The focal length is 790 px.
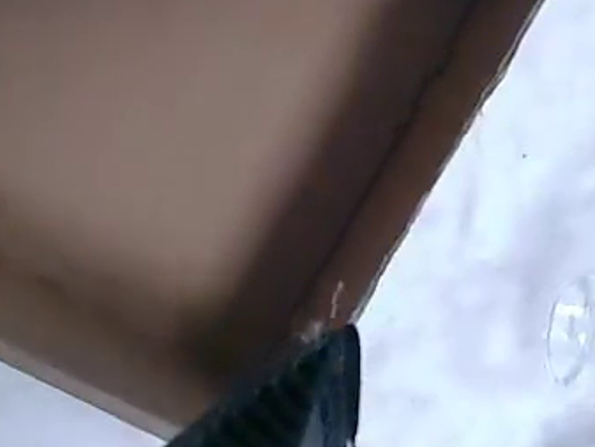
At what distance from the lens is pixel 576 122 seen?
0.766 ft

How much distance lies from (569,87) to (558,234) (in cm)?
4.4

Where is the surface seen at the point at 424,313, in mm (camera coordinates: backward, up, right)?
(-244, -28, 39)

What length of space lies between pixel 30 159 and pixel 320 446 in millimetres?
153

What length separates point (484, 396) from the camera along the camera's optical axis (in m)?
0.24

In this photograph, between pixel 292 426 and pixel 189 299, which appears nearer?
pixel 292 426

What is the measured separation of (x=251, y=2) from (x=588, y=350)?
0.15 m

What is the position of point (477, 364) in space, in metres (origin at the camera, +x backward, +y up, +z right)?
(-0.243, -0.044, 0.056)

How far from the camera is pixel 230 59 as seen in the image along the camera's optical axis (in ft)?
0.79

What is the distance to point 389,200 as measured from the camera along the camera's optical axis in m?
0.22

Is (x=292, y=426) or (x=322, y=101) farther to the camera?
(x=322, y=101)

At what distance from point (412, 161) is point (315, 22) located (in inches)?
2.13

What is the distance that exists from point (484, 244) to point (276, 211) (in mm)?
65

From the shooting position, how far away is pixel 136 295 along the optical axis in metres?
0.24

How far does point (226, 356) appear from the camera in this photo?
0.25 metres

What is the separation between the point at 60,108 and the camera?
24.2cm

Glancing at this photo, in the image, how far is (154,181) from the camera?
0.799 feet

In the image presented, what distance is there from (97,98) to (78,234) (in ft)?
0.13

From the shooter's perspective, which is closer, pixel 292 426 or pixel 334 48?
pixel 292 426

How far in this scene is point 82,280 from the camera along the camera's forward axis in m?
0.24

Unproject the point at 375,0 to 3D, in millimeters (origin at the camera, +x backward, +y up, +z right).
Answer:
(-241, 66, 23)
